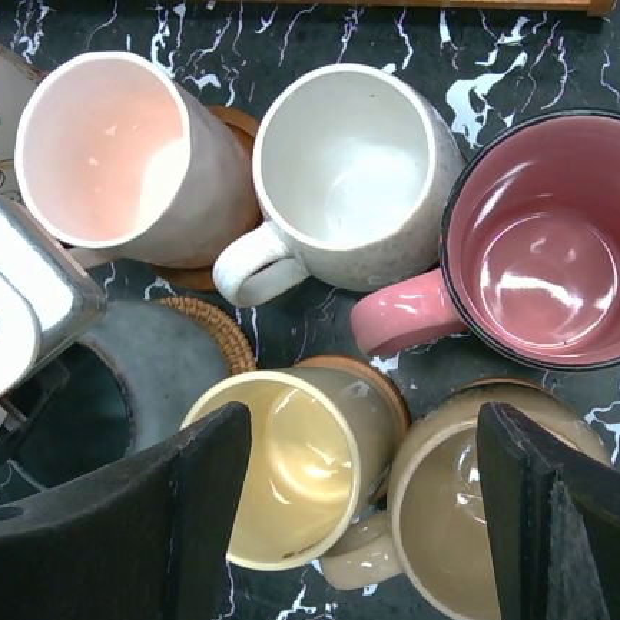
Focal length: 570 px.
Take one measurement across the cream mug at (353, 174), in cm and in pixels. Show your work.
Real span ≈ 9.1 cm
Opposite edges: (320, 279), (385, 73)
Span in the image = sqrt((385 - 320)^2 + (279 - 73)^2) = 216 px
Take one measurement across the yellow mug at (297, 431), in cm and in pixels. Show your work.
Real span ≈ 7.1 cm
Opposite edges: (276, 369), (336, 541)
Span in the image = sqrt((336 - 276)^2 + (541 - 369)^2) = 182 px
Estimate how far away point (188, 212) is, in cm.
25.3
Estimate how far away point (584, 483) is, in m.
0.09
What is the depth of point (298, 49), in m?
0.33
